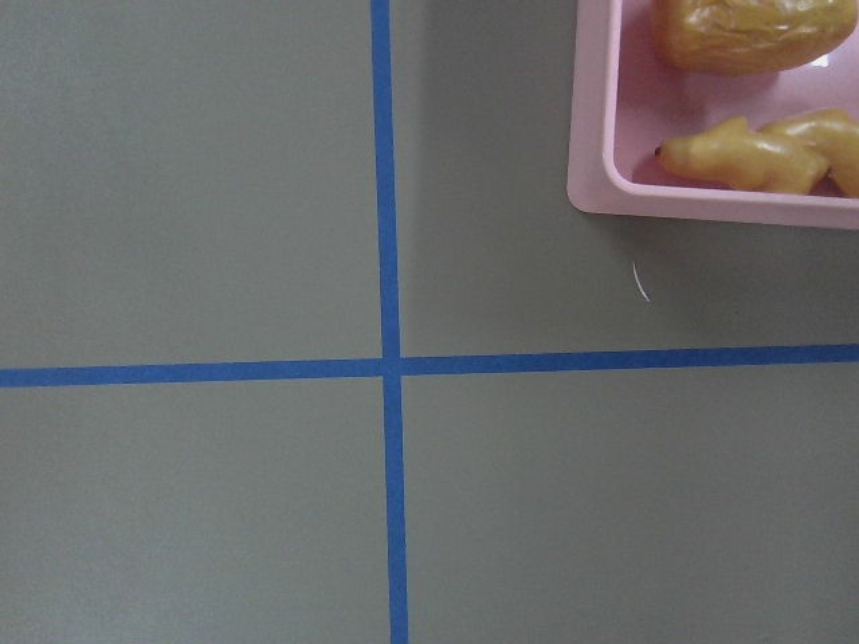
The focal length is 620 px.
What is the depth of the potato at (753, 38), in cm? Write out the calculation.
Physical span ≈ 8.9 cm
Endpoints: (655, 38), (846, 38)
Apparent span = 846 − 655 = 191 px
Distance from the camera = focal length × physical span ÷ apparent span = 620 × 8.9 ÷ 191 = 28.9 cm
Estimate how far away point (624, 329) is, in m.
0.344
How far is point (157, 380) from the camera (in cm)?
34.1
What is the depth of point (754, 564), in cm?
35.0
